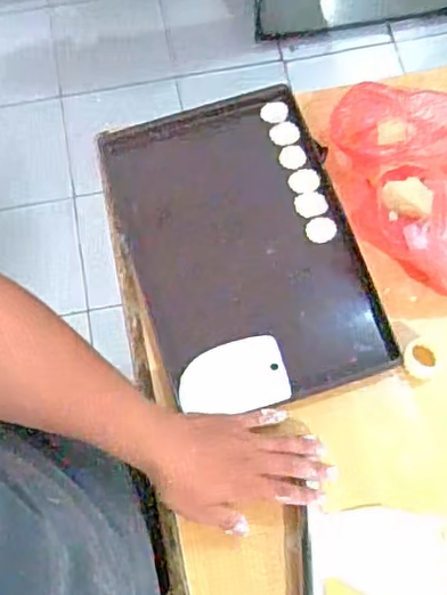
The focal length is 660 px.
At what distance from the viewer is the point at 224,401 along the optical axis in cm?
68.0

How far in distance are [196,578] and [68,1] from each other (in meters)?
1.679

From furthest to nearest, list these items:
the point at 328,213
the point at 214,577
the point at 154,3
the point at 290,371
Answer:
the point at 154,3
the point at 328,213
the point at 290,371
the point at 214,577

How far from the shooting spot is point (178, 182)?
0.794 metres

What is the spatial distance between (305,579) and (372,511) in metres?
0.096

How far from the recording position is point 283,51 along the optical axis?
1.924 meters

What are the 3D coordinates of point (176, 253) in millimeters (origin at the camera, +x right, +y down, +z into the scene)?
(-54, -50, 760)

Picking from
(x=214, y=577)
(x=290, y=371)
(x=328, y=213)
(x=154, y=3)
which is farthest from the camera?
(x=154, y=3)

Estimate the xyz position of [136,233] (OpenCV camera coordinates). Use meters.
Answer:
(-0.100, -0.073, 0.766)

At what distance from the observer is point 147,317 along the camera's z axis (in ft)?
2.401

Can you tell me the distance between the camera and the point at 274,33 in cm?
192.6

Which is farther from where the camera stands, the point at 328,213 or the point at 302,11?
the point at 302,11

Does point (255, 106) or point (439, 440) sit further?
point (255, 106)

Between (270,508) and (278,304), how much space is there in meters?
0.222

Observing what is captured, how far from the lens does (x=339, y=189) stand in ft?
2.544

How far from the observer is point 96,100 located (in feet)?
6.065

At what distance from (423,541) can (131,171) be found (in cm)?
52.0

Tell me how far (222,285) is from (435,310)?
0.242 metres

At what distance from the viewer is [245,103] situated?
82.7cm

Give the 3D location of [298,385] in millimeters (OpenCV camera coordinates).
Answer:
(79, 93, 689)

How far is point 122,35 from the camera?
1867 mm

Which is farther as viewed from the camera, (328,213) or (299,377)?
(328,213)

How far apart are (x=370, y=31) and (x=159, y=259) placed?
57.16 inches
